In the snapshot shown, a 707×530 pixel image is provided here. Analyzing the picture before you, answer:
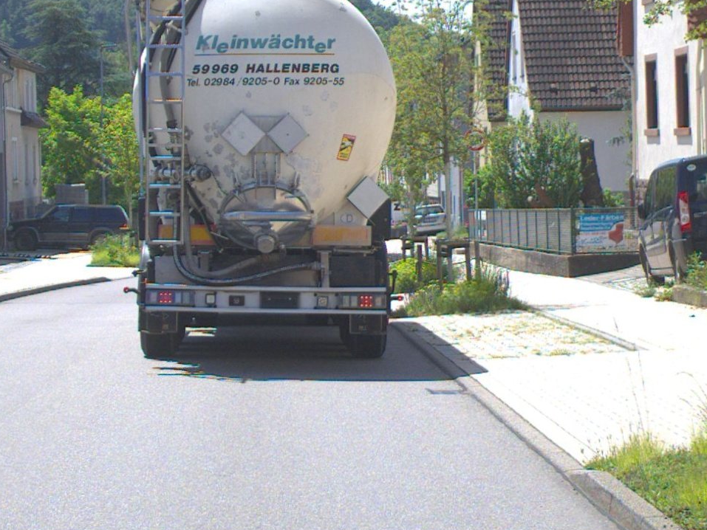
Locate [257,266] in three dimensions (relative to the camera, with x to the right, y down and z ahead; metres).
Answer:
(-0.89, 0.02, 23.41)

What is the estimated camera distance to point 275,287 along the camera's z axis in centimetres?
2319

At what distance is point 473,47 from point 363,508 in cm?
2385

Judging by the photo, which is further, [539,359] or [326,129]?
[539,359]

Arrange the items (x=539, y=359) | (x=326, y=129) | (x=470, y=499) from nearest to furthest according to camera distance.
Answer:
(x=470, y=499) < (x=326, y=129) < (x=539, y=359)

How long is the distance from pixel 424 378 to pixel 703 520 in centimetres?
1175

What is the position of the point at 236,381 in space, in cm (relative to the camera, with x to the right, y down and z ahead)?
(-105, 104, 2272)

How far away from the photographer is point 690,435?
1661cm

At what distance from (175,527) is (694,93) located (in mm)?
40173

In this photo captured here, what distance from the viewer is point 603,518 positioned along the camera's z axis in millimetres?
12874

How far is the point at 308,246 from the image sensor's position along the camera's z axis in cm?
2367

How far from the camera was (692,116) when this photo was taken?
170ft

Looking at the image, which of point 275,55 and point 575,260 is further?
point 575,260

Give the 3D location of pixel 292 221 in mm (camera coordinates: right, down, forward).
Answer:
(-548, -394, 22843)

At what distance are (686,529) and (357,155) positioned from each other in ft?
39.9

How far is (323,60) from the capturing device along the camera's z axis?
2325cm

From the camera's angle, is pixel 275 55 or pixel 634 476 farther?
pixel 275 55

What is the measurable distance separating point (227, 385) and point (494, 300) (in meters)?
14.5

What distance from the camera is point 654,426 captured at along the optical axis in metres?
17.3

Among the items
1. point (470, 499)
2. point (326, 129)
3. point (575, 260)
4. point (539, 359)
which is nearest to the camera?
point (470, 499)

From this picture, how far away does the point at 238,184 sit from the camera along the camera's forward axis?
23.3 metres

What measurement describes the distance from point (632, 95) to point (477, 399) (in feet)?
157

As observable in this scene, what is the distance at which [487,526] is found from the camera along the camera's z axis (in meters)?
12.4
